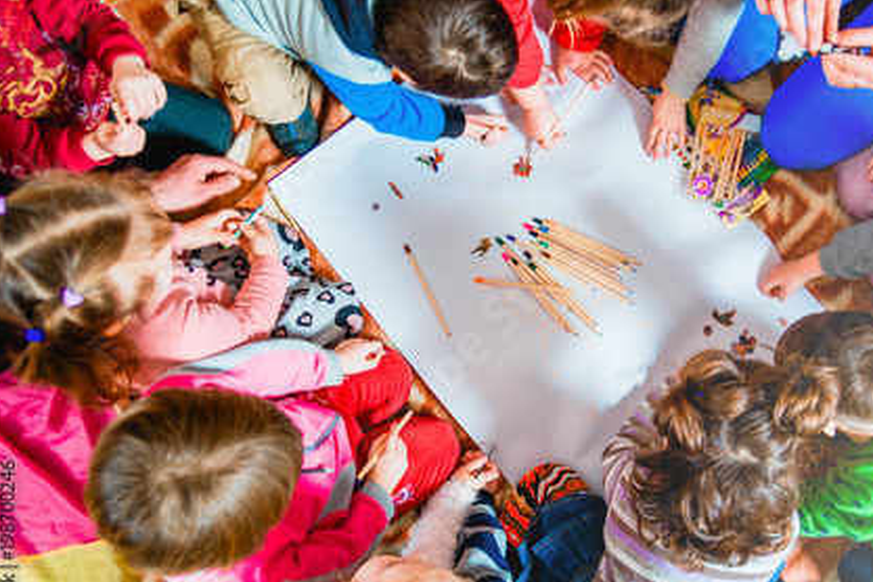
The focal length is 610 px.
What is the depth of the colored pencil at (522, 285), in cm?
118.8
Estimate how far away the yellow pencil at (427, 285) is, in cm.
119.2
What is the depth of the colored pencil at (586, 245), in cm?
119.4
